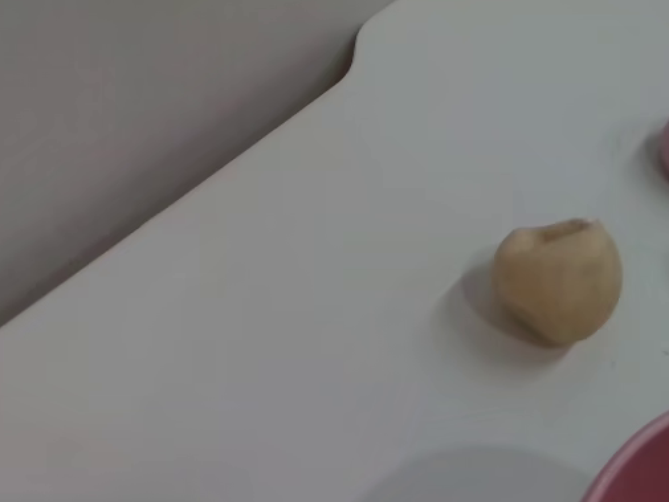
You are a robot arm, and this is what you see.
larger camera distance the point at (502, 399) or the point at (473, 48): point at (473, 48)
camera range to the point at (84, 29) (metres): 0.33
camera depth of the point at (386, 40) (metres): 0.50
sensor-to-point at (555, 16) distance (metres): 0.54
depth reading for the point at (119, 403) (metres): 0.34
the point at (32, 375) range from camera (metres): 0.34
